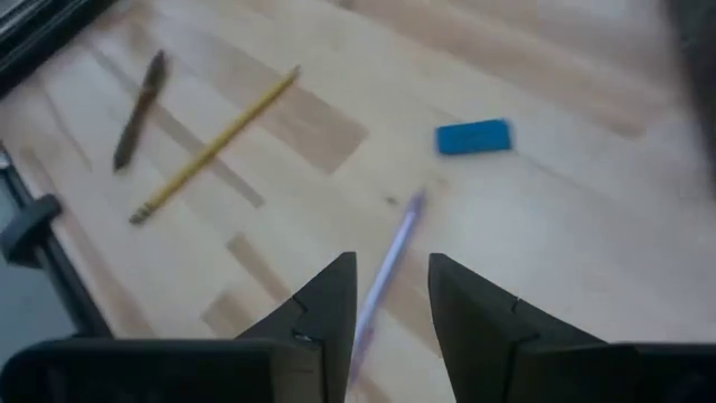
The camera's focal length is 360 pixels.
**Question:** Work out how far pixel (223, 239) is from the camera's viewpoint. Give it in mm. Just the number.
**Answer:** 267

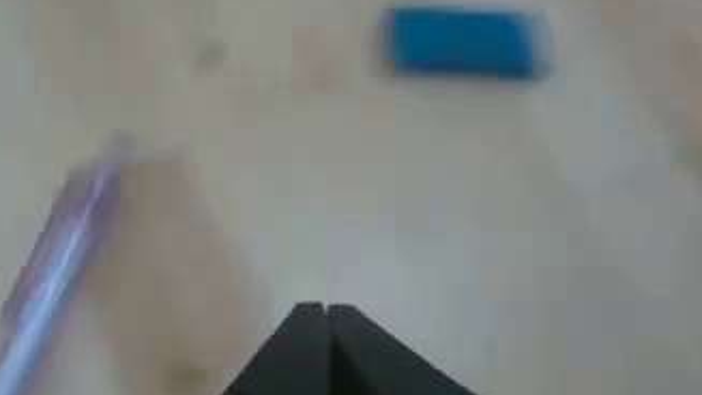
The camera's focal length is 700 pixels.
**Question:** Work out how far pixel (374, 9) is from the camera's viewpoint. Give it in mm. Just the number.
**Answer:** 221

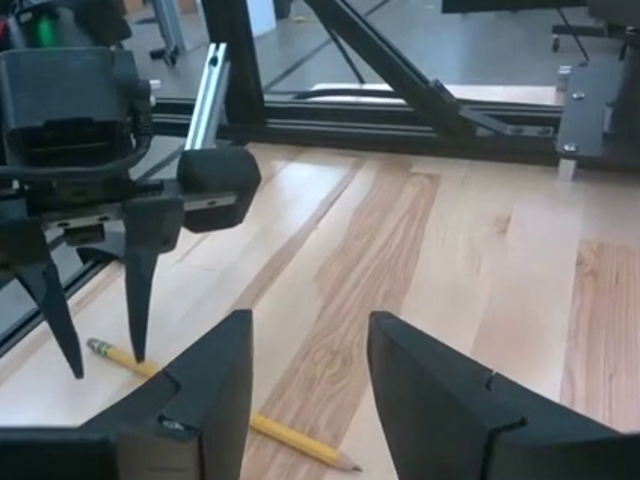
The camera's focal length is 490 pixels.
**Question:** Work out how far pixel (38, 123) is from the camera's viewpoint. Give it in mm. Just the number.
**Answer:** 187

